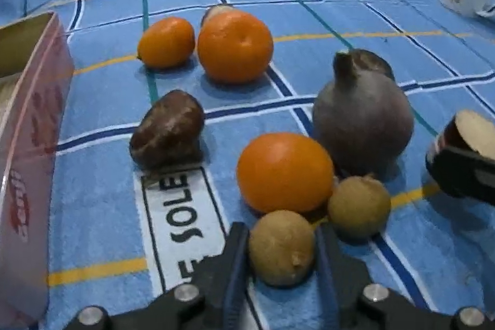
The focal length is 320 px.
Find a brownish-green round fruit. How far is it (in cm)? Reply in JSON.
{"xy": [280, 248], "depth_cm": 10.5}
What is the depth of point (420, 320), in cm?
6.5
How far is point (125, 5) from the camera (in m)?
0.274
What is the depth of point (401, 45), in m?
0.261
